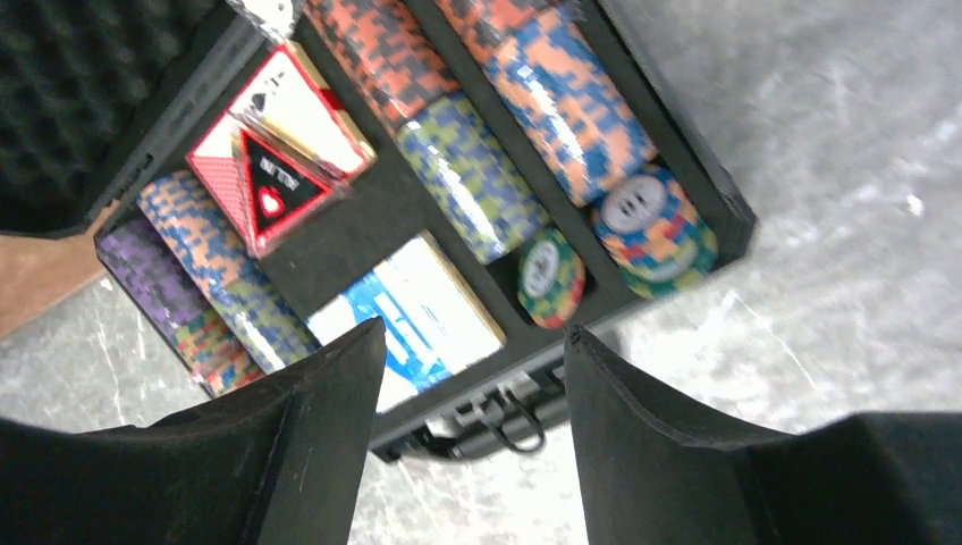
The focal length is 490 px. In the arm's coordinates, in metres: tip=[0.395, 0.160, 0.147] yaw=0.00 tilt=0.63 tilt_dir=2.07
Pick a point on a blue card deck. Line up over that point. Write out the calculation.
Blue card deck: at (414, 312)
Spot straight below the gripper: (540, 254)
Offset right in the picture ≈ -0.059 m
Offset up in the picture ≈ -0.032 m
Picture right, in the arm's axes = (cos(yaw), sin(yaw)) = (cos(0.00), sin(0.00)) = (1.000, 0.000)
Picture up, in the arm's axes = (-sin(yaw), cos(yaw)) = (0.000, 1.000)
Move = offset right × picture right + offset up × picture up = -0.059 × (1.000, 0.000) + (-0.032) × (0.000, 1.000) = (-0.059, -0.032) m
Goal = tip + move = (0.395, 0.160) + (-0.059, -0.032) = (0.336, 0.128) m
Length of the move = √((-0.059)² + (-0.032)²) = 0.067 m
Already lined up (within 0.02 m)? 0.067 ≥ 0.02, so no
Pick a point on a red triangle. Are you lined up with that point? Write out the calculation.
Red triangle: at (269, 184)
Spot straight below the gripper: (540, 254)
Offset right in the picture ≈ -0.128 m
Offset up in the picture ≈ 0.029 m
Picture right, in the arm's axes = (cos(yaw), sin(yaw)) = (cos(0.00), sin(0.00)) = (1.000, 0.000)
Picture up, in the arm's axes = (-sin(yaw), cos(yaw)) = (0.000, 1.000)
Move = offset right × picture right + offset up × picture up = -0.128 × (1.000, 0.000) + 0.029 × (0.000, 1.000) = (-0.128, 0.029) m
Goal = tip + move = (0.395, 0.160) + (-0.128, 0.029) = (0.267, 0.189) m
Length of the move = √((-0.128)² + 0.029²) = 0.131 m
Lined up (within 0.02 m)? 0.131 ≥ 0.02, so no
